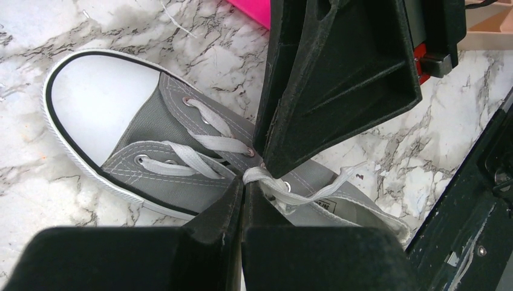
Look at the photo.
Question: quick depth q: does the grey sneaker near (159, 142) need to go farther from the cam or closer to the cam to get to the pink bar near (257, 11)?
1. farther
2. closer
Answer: 1

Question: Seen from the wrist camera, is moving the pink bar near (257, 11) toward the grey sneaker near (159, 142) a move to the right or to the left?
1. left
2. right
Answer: 1

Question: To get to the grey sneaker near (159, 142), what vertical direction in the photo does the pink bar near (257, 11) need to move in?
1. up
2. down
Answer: 2

